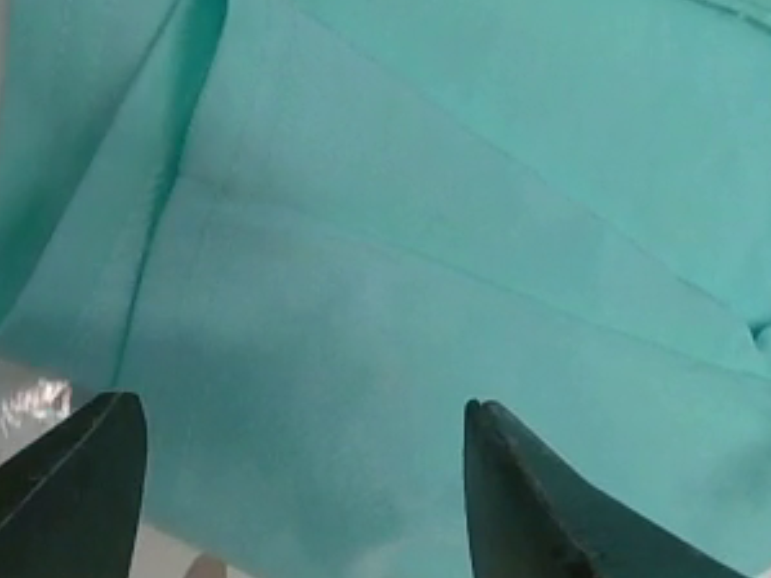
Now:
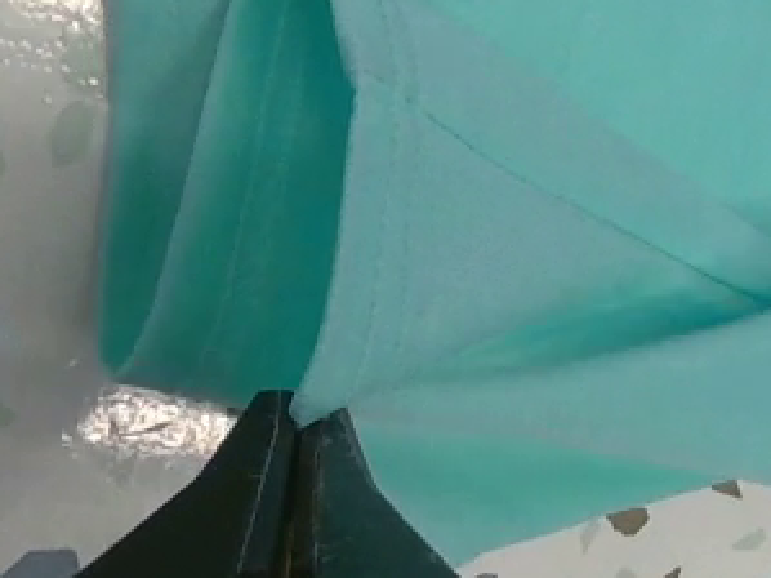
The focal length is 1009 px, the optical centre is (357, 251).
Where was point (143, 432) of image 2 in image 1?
hidden
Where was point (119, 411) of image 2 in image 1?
hidden
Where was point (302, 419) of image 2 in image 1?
on the gripper
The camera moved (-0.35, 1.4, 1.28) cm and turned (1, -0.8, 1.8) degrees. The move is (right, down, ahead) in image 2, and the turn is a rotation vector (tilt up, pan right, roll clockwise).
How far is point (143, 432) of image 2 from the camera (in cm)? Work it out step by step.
Match in image 1: hidden, so can't triangulate
Estimated depth ≈ 18.8 cm
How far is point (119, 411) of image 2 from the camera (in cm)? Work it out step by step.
Match in image 1: hidden, so can't triangulate
Estimated depth ≈ 18.6 cm
